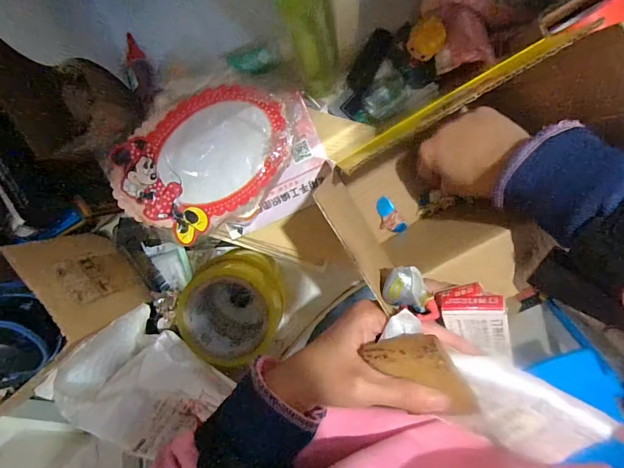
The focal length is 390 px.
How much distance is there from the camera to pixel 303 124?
0.396 metres

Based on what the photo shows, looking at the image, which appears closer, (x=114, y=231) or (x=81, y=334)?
(x=81, y=334)

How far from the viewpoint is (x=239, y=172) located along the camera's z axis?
15.06 inches

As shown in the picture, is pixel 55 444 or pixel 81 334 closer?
pixel 81 334

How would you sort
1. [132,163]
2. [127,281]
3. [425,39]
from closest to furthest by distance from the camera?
[425,39] → [132,163] → [127,281]

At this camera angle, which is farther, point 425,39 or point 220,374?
point 220,374

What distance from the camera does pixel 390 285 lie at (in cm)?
24.6

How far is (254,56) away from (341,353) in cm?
30.7

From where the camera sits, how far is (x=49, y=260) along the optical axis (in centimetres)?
36.4

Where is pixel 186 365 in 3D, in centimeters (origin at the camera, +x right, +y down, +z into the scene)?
(-12.8, 13.4, 39.7)

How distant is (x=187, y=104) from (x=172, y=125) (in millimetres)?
26

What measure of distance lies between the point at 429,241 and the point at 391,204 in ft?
0.185

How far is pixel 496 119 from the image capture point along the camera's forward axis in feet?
1.042

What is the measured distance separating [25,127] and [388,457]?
41.7 centimetres

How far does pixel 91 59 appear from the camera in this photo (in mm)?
382

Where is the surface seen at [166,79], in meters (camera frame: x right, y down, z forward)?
(-0.148, -0.157, 0.395)

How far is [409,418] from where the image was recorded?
0.323 meters

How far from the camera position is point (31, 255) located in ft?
1.152

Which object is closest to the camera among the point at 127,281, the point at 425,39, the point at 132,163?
the point at 425,39

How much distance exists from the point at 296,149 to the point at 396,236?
139mm

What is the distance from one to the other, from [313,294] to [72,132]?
0.305 m

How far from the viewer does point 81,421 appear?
35.7 centimetres

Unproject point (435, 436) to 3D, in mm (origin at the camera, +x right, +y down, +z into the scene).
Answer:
(97, 160, 306)
